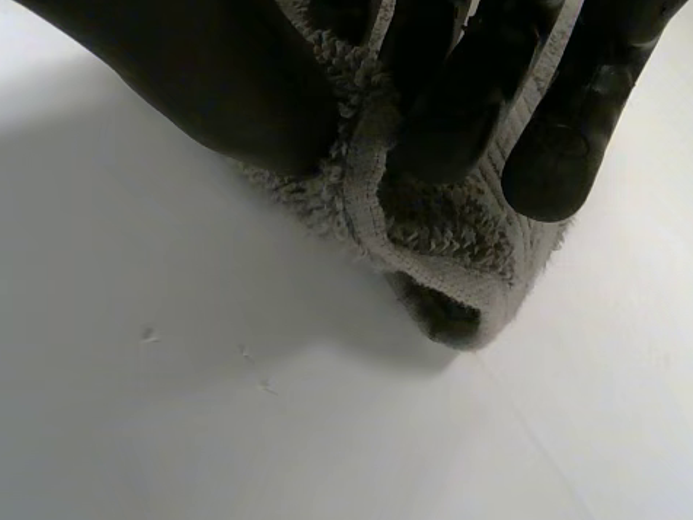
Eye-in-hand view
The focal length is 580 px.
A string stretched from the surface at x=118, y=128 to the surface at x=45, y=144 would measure 16 mm.
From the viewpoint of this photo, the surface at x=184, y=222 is 125 mm away.
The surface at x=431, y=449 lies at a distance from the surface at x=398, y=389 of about 15 mm.
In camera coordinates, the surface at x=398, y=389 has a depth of 135 mm.
